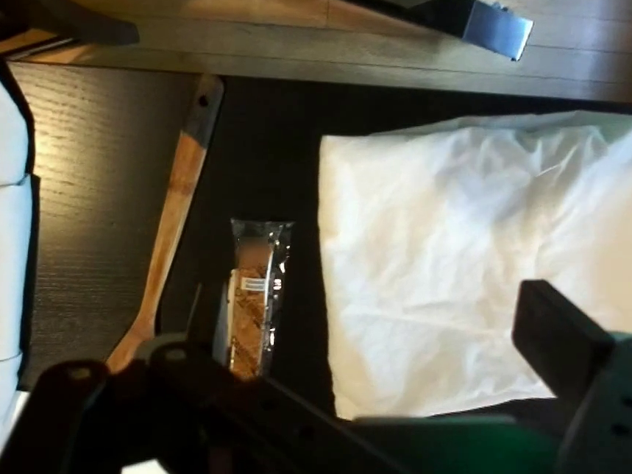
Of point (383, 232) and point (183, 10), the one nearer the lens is point (383, 232).
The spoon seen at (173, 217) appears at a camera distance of 42.0 cm.
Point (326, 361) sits 47.6 cm from the camera.
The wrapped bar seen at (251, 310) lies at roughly 43.4 cm from the camera.
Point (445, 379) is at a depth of 46.4 cm.
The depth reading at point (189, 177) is 41.2 cm.
